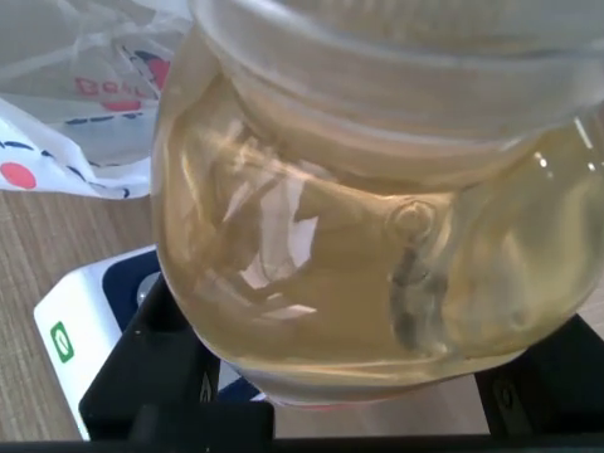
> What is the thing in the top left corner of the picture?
It looks like a crumpled, partly see-through plastic bag with red and blue markings.
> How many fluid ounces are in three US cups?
Three US cups hold 24 US fluid ounces.
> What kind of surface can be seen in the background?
It is a brownish surface with a wood-grain look.
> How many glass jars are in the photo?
There is one jar, and it looks like clear glass or plastic.
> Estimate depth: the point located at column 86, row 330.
166 millimeters
